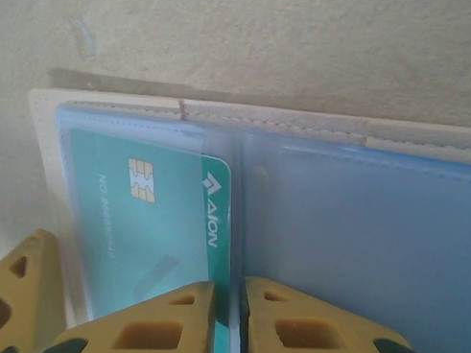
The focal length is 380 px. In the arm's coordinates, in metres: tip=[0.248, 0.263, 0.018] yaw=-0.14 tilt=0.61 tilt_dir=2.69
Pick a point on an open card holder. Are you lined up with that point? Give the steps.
Open card holder: pixel (289, 119)
Where the gripper would land if lowered straight down: (230, 296)
Gap right in the picture ≈ 0.011 m
Gap up in the picture ≈ 0.045 m
Picture right, in the arm's axes = (cos(yaw), sin(yaw)) = (cos(-0.14), sin(-0.14)) = (0.990, -0.140)
Picture up, in the arm's axes = (-sin(yaw), cos(yaw)) = (0.140, 0.990)
Move = gap right × picture right + gap up × picture up = 0.011 × (0.990, -0.140) + 0.045 × (0.140, 0.990) = (0.017, 0.043) m
Target = tip + move = (0.248, 0.263) + (0.017, 0.043) = (0.265, 0.306) m
Distance to move = √(0.017² + 0.043²) = 0.046 m
Lined up (within 0.02 m)? 0.046 ≥ 0.02, so no
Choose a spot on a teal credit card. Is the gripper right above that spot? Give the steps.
Teal credit card: pixel (153, 220)
Where the gripper would land if lowered straight down: (230, 296)
Gap right in the picture ≈ -0.024 m
Gap up in the picture ≈ 0.015 m
Picture right, in the arm's axes = (cos(yaw), sin(yaw)) = (cos(-0.14), sin(-0.14)) = (0.990, -0.140)
Picture up, in the arm's axes = (-sin(yaw), cos(yaw)) = (0.140, 0.990)
Move = gap right × picture right + gap up × picture up = -0.024 × (0.990, -0.140) + 0.015 × (0.140, 0.990) = (-0.022, 0.018) m
Target = tip + move = (0.248, 0.263) + (-0.022, 0.018) = (0.226, 0.281) m
Distance to move = √((-0.022)² + 0.018²) = 0.028 m
Lined up (within 0.02 m)? 0.028 ≥ 0.02, so no
